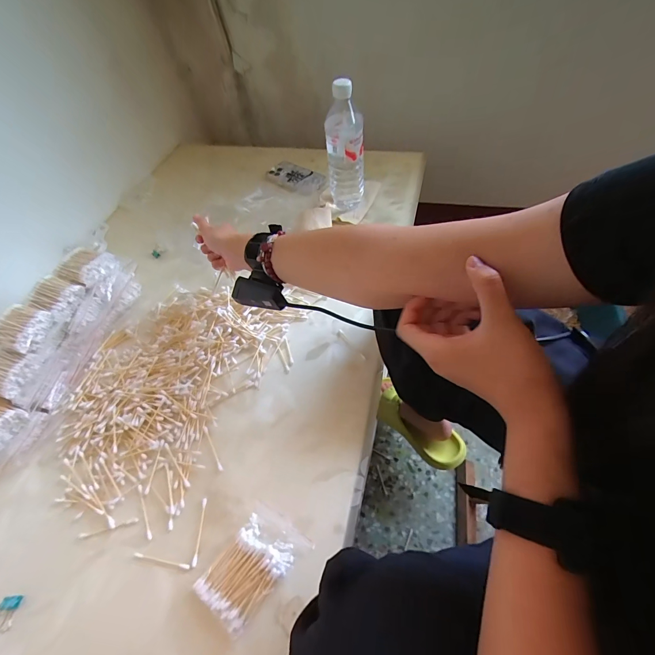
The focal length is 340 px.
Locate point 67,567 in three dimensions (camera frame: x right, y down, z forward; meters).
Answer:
(-0.295, 0.272, 0.382)

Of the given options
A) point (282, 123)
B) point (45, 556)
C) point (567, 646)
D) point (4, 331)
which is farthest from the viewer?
point (282, 123)

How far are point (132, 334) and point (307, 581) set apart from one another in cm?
44.7

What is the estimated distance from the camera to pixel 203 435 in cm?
45.4

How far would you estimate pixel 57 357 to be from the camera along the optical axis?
1.664ft

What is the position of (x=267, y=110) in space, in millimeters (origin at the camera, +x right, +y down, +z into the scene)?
(-155, -559, 870)

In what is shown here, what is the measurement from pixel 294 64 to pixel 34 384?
0.751m

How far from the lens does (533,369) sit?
0.707ft

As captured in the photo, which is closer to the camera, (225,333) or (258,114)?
(225,333)

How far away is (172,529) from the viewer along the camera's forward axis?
0.393 meters

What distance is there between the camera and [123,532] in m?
0.397

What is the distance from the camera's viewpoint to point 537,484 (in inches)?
7.83

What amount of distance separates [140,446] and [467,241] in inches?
18.09

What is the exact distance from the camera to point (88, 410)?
1.560 feet

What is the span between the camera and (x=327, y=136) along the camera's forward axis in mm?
569

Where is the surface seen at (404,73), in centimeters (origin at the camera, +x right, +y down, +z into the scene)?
(13.6, -44.8, 59.6)

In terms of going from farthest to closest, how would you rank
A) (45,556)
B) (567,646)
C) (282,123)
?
(282,123) → (45,556) → (567,646)

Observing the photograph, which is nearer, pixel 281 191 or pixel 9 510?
pixel 9 510

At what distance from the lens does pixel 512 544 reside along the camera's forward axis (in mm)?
196

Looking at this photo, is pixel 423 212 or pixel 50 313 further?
pixel 423 212

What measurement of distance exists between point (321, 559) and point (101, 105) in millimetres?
1006

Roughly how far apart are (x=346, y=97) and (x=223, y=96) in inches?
21.69

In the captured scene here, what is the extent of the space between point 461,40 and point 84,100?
0.760 meters
